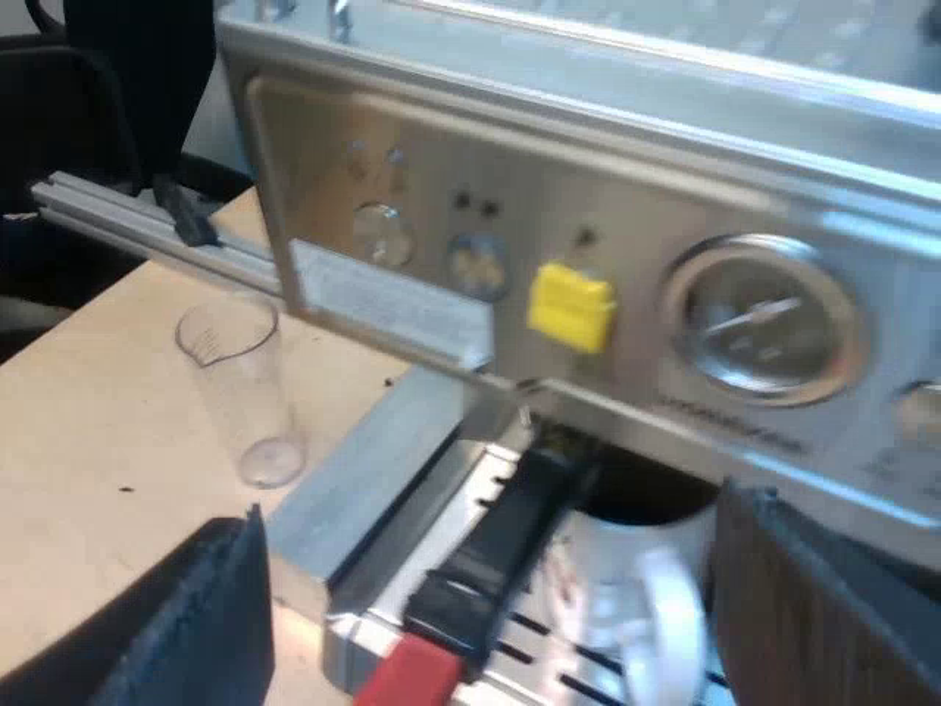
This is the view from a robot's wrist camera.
Compared to 100 mm, is the gauge at [759, 316] wider? Yes or no?

No

Depth check: which is nearer the camera, the white ceramic mug or the stainless espresso machine at [638, 224]?

The nearer one is the stainless espresso machine.

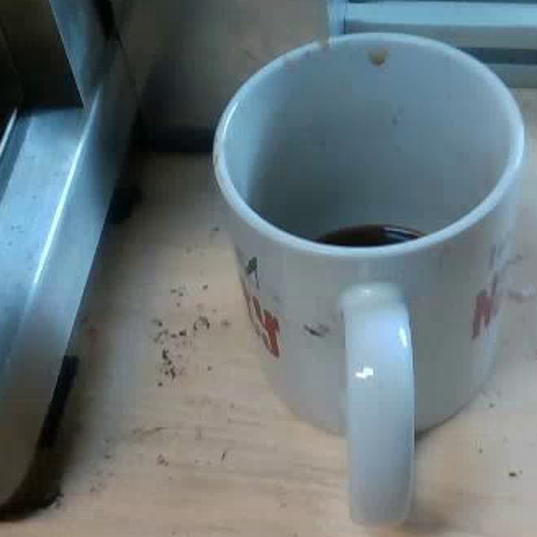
Compared to 30 mm, is the white mug wider? Yes or no?

Yes

Depth check: which is nearer the camera, the white mug or the handle?

The nearer one is the handle.

